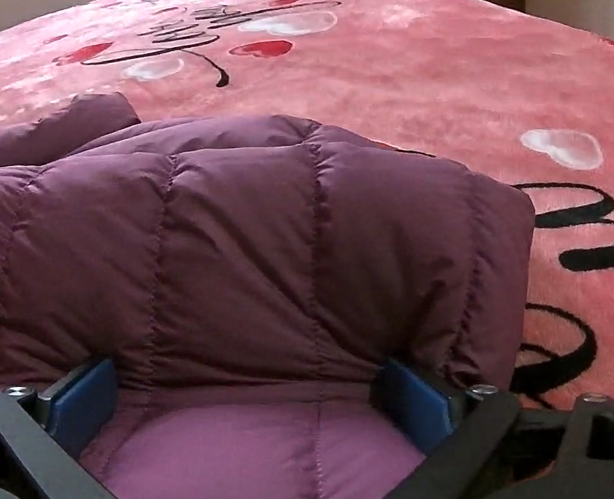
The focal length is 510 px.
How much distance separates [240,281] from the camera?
15.9cm

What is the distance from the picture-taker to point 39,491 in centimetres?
6.0

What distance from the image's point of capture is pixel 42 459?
67 millimetres

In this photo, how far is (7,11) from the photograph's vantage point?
168.4 centimetres
